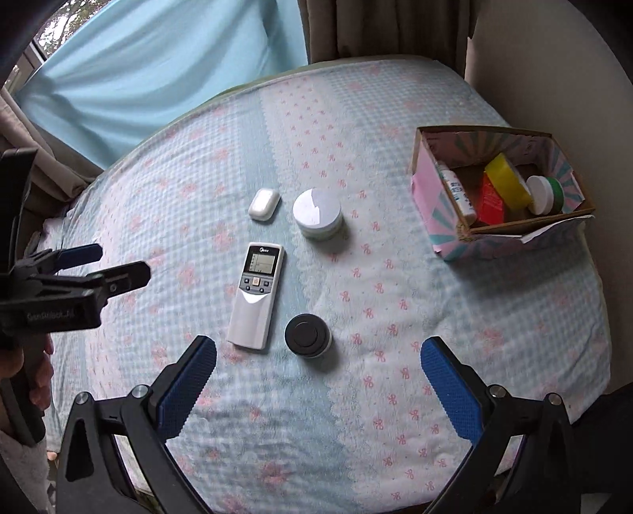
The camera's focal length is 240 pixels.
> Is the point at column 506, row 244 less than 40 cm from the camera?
Yes.
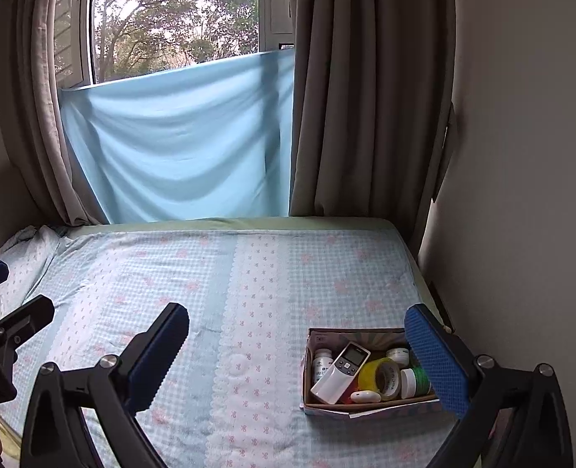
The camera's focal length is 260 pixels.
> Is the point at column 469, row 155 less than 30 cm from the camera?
No.
